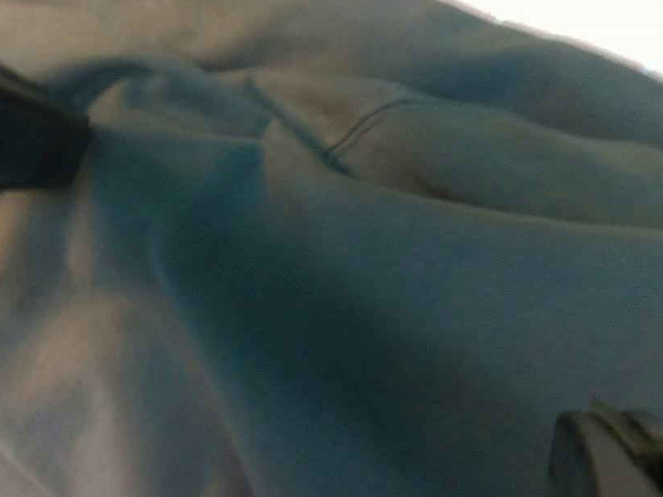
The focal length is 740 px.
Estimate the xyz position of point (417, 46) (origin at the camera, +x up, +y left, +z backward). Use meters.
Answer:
(0.063, -0.027, -0.239)

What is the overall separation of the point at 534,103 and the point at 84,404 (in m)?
0.167

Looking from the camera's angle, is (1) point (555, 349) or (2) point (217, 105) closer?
(1) point (555, 349)

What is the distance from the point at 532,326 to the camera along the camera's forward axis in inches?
7.67

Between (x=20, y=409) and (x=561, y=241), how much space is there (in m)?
0.176

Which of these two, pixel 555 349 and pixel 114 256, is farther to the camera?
pixel 114 256

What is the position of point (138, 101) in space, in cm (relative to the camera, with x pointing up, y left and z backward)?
(4.9, 6.3, -25.5)

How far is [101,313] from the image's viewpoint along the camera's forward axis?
246mm

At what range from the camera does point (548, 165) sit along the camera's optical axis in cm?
21.7

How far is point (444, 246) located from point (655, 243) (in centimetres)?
5.2

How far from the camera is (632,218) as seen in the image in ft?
0.678

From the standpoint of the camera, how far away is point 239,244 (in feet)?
0.749

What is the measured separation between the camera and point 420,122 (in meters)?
0.229

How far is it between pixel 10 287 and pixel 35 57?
0.078m

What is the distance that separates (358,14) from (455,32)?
0.105 ft

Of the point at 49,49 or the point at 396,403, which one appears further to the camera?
the point at 49,49

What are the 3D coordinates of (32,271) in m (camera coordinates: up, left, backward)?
(-0.007, 0.099, -0.256)

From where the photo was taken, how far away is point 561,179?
21.5cm

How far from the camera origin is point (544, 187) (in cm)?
21.5

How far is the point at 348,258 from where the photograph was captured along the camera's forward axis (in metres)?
0.214

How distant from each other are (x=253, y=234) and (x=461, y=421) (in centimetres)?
8.1
